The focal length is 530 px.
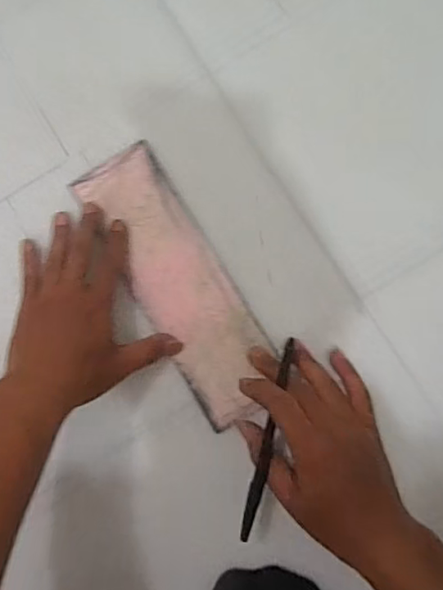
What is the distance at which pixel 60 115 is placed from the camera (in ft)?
1.491

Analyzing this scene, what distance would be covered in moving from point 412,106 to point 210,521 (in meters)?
0.389

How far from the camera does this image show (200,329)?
47.0 cm

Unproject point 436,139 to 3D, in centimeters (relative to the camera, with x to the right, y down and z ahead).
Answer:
(18.2, -13.6, 46.3)

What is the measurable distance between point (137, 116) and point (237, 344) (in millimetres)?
224

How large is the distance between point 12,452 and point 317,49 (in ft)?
1.316

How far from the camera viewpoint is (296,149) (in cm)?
46.5

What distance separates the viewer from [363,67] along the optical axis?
45.4 cm

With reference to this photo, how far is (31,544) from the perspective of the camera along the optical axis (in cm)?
46.3

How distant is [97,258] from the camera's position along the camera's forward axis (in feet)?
1.436

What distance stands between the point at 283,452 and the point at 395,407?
0.113 metres

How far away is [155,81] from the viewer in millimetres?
465

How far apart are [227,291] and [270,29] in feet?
0.796

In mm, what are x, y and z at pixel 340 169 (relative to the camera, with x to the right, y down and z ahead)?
(102, -112, 468)

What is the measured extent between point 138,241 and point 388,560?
0.290 m

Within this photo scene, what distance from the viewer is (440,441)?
478 mm

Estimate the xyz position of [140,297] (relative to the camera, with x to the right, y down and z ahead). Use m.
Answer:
(-0.073, 0.000, 0.466)

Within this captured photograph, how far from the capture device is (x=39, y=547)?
1.526ft
